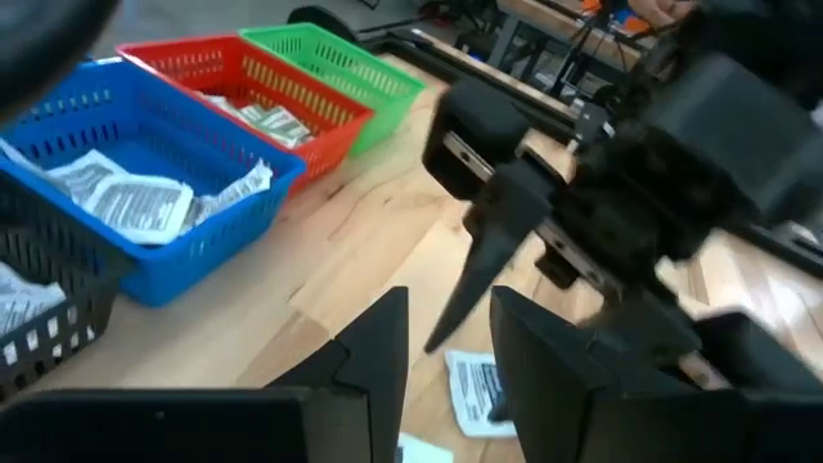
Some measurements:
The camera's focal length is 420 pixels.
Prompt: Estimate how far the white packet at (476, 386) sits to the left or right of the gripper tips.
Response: 1.0 inches to the right

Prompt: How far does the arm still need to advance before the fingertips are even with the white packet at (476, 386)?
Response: 4.1 inches

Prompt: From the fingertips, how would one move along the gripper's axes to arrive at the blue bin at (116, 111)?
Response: 8.4 inches to the left / 1.5 inches up / 7.6 inches forward

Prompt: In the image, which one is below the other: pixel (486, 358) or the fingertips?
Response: pixel (486, 358)

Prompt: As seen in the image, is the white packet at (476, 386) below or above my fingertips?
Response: below

